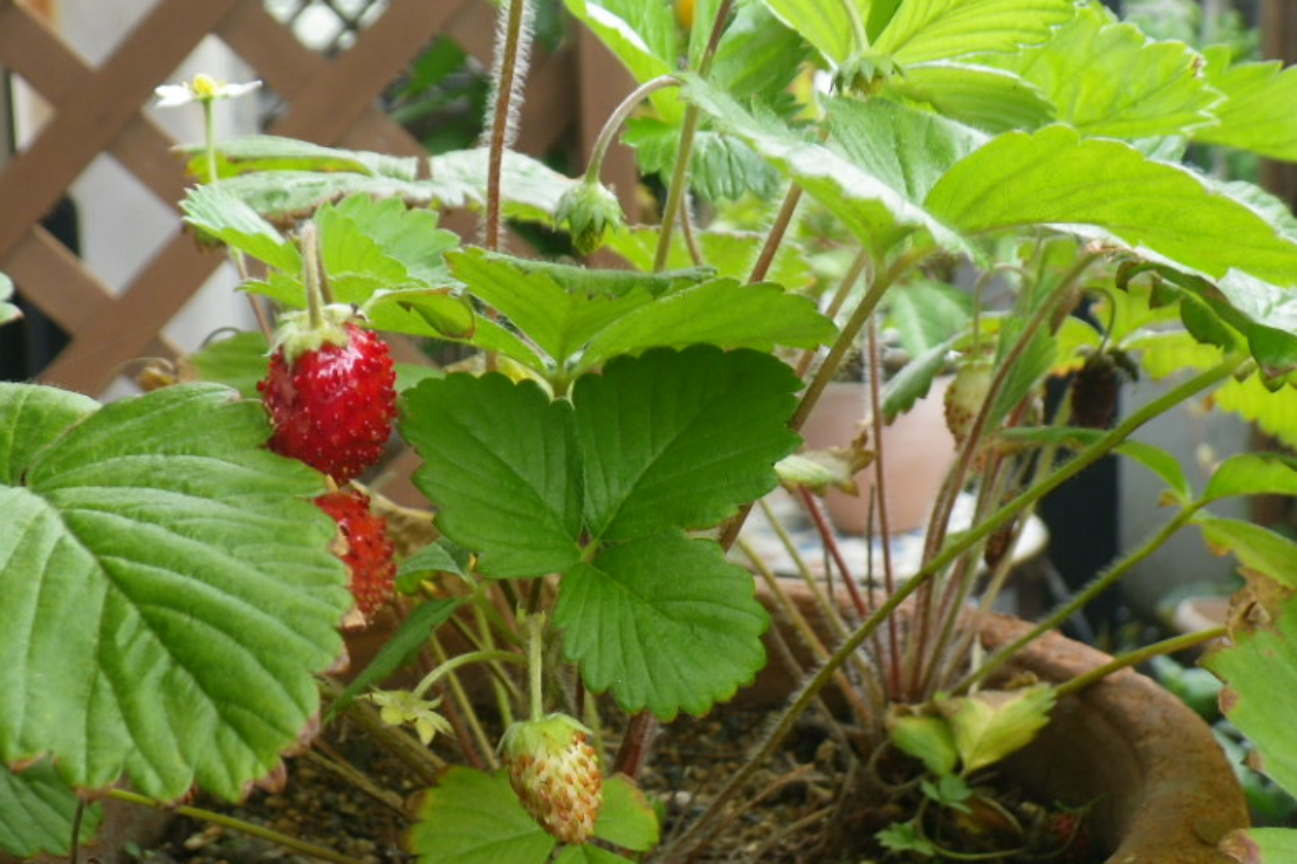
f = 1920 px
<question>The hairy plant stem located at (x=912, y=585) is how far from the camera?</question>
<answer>0.296m</answer>
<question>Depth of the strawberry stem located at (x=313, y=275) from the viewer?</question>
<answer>0.239m</answer>
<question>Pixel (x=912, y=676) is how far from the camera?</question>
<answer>0.356m</answer>
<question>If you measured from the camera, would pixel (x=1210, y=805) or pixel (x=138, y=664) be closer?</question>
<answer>pixel (x=138, y=664)</answer>
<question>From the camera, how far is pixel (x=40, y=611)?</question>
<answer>0.217m</answer>
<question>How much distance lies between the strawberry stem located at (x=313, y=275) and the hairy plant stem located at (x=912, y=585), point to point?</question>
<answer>0.110m</answer>
